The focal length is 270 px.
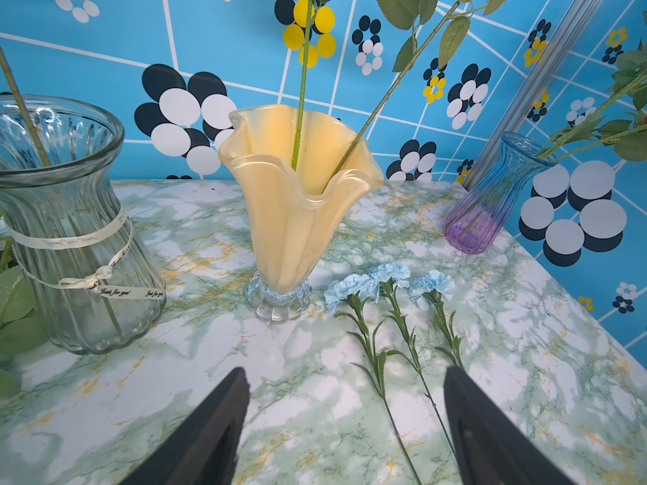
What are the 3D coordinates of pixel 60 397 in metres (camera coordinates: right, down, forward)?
(-0.244, 0.134, 0.279)

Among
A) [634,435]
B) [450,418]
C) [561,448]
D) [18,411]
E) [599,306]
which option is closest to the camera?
[450,418]

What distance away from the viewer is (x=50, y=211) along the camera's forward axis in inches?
7.84

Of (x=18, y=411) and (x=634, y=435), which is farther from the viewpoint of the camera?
(x=634, y=435)

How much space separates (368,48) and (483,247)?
0.43 m

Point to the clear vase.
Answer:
(43,172)

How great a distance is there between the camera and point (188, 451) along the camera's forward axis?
0.07 m

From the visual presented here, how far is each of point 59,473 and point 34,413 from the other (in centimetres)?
5.8

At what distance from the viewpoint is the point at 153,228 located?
43.1cm

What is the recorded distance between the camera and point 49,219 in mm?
203

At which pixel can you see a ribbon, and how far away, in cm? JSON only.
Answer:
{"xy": [118, 290], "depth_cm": 26.0}

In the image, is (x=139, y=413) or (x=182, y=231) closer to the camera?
(x=139, y=413)

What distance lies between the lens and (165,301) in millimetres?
340

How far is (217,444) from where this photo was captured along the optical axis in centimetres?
8.3

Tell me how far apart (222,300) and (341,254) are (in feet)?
0.68

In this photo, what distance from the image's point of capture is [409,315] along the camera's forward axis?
1.408 feet

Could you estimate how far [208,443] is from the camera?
0.248 ft

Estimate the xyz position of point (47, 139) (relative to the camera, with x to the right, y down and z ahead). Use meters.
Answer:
(-0.212, -0.075, 0.221)

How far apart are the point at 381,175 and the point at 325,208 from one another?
0.06m
